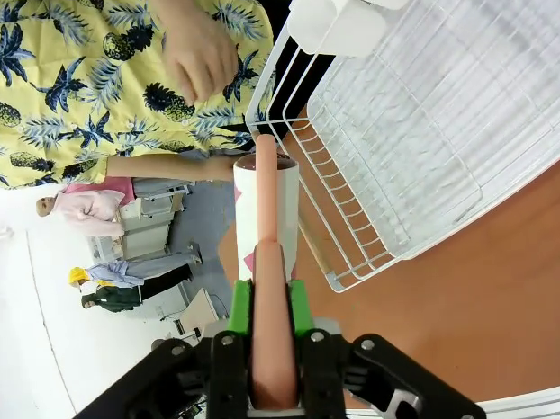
[request] How far off is the point at 505,321 from the point at 334,174?
[A] 60.9 centimeters
[B] 12.9 centimeters
[C] 36.3 centimeters
[D] 21.6 centimeters
[reply] [C] 36.3 centimeters
[request] How far off is the point at 115,363 from the point at 537,200?
[A] 546.0 centimeters
[B] 331.9 centimeters
[reply] [A] 546.0 centimeters
[request] How far off is the point at 367,301 from the point at 74,224?
[A] 262.3 centimeters
[B] 77.4 centimeters
[C] 174.6 centimeters
[D] 116.3 centimeters
[reply] [A] 262.3 centimeters
[request] Estimate the camera's range to the point at 74,224.
[A] 237.2 centimeters
[B] 481.9 centimeters
[reply] [A] 237.2 centimeters
[request] the camera and the point at 537,200 less than 10 centimeters apart?
[A] No
[B] Yes
[reply] [A] No
[request] The point at 505,321 is how far from the camera?
[A] 91.8 centimeters
[B] 33.2 centimeters
[C] 55.2 centimeters
[reply] [B] 33.2 centimeters
[request] depth of the point at 53,296
[A] 413.6 centimeters
[B] 233.9 centimeters
[reply] [A] 413.6 centimeters
